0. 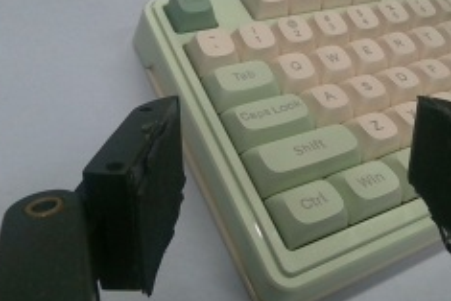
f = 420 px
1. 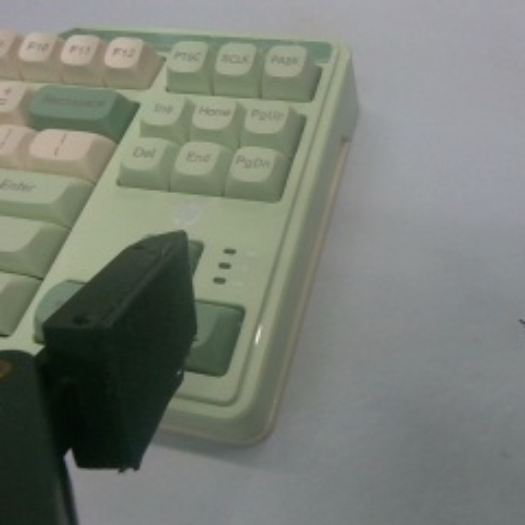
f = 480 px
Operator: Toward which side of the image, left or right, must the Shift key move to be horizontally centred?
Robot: right
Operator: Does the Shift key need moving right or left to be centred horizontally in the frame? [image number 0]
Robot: left
